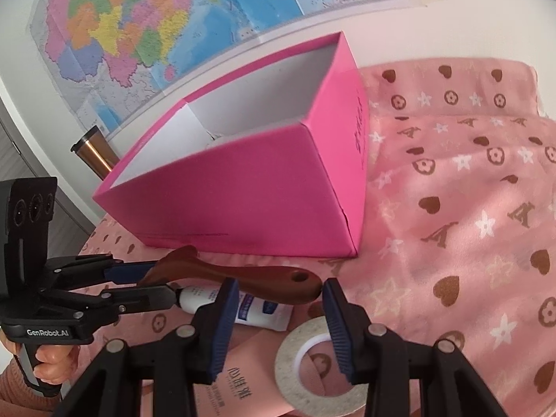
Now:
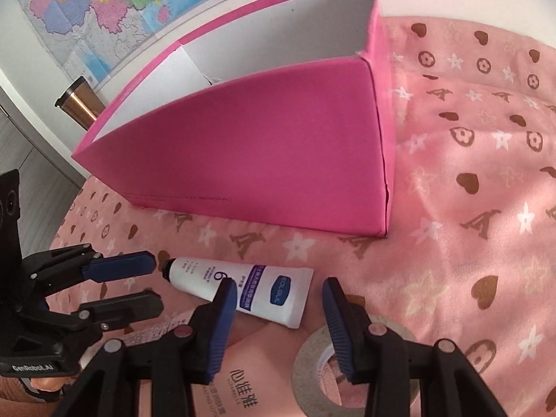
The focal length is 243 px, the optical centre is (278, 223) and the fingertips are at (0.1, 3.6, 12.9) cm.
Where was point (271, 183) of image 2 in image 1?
[259, 217]
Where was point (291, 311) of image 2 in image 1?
[279, 318]
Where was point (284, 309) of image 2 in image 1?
[274, 316]
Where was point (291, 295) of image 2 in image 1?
[280, 305]
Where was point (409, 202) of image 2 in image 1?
[376, 228]
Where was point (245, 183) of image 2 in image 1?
[239, 219]
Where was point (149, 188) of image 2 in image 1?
[160, 228]
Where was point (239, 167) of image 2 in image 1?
[234, 206]
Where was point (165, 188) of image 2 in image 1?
[175, 228]
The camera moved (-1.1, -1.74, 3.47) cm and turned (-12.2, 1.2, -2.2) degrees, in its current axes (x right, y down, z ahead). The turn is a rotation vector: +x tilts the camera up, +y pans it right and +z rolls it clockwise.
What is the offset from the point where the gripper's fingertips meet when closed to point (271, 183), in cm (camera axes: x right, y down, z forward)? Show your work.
Match in image 1: (259, 217)
Lens distortion: small
Corrected for the turn = (259, 217) rotated by (12.2, -1.2, 2.2) degrees = (254, 163)
Shift in y = 163 − 183 = -20 px
Pixels from centre = 163 − 223 = -60 px
Depth = (focal length × move down − pixels from centre × move ahead) / shift = (243 × (-1.74) − (-60) × 3.47) / (-20) = (-422.82 − (-208.2)) / (-20) = -214.62 / (-20) = 10.7 cm
Right of the camera = (x − centre x) × depth / focal length = (271 − 278) × 10.7 / 243 = -0.3 cm
Down from the camera = (y − centre y) × depth / focal length = (183 − 223) × 10.7 / 243 = -1.8 cm
Offset = (right, down, depth) − fingertips = (-0.3, -1.8, 10.7) − (0.1, 3.6, 12.9) = (-0.4, -5.4, -2.2) cm
Between the fingers? no
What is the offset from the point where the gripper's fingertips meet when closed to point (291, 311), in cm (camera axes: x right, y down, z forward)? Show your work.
Match in image 1: (279, 318)
Lens distortion: small
Corrected for the turn = (279, 318) rotated by (12.2, -1.2, 2.2) degrees = (271, 262)
Shift in y = 262 − 311 = -49 px
Pixels from centre = 262 − 223 = 39 px
Depth = (focal length × move down − pixels from centre × move ahead) / shift = (243 × (-1.74) − 39 × 3.47) / (-49) = (-422.82 − 135.33) / (-49) = -558.15 / (-49) = 11.4 cm
Right of the camera ≈ 0.6 cm
Down from the camera ≈ 4.3 cm
Offset = (right, down, depth) − fingertips = (0.6, 4.3, 11.4) − (0.1, 3.6, 12.9) = (0.5, 0.7, -1.5) cm
Between the fingers? yes
